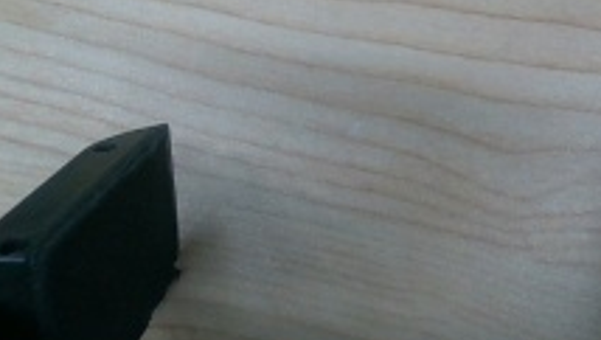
Query: Is the point at [568, 167] further back in the scene than the point at [130, 288]? Reply YES or NO.
Result: YES
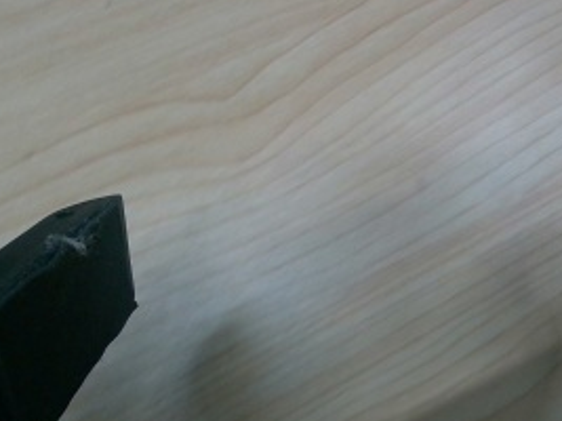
Query: Is the point at [394, 396] further back in the scene than the point at [367, 112]? Reply YES or NO.
Result: NO
